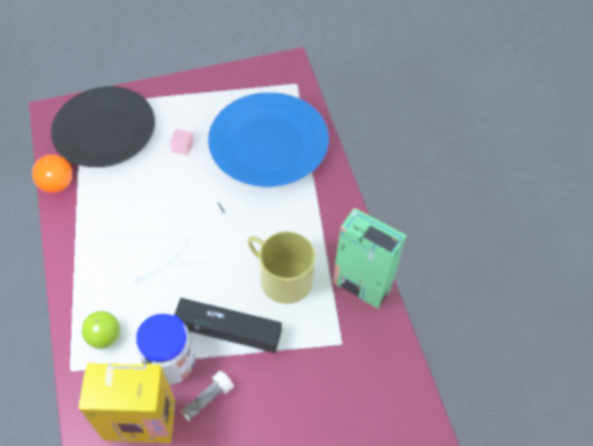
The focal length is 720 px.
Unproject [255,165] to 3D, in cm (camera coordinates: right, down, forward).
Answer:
(-7.7, -10.5, 131.9)

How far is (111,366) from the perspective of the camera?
95.1 centimetres

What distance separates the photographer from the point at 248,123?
4.500ft

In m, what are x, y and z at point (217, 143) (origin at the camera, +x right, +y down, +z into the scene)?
(-0.149, -0.147, 1.329)

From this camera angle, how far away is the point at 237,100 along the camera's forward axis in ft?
4.52

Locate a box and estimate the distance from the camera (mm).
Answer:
[367,257], 1072 mm

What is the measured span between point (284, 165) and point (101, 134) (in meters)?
0.36

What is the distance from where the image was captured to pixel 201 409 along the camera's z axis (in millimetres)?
1068

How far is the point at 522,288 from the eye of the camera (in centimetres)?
197.0

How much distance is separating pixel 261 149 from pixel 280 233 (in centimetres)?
24.8

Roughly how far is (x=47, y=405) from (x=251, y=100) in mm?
958

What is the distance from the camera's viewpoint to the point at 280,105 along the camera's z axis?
138.4 cm

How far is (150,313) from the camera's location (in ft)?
3.82

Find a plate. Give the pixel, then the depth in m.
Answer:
[267,139], 1.351 m

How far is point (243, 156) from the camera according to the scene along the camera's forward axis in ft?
4.36

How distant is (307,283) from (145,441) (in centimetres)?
34.4
